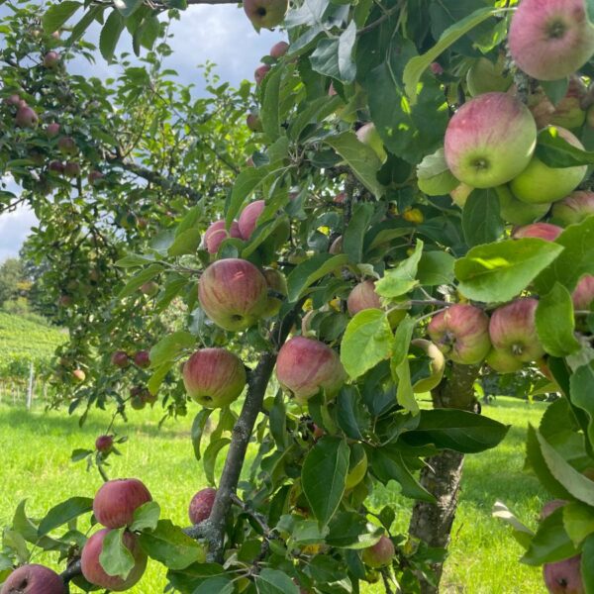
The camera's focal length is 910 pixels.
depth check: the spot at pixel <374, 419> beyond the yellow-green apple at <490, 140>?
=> Yep
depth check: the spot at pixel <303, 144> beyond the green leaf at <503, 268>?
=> Yep
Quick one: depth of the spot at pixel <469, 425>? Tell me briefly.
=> 0.882 meters from the camera.
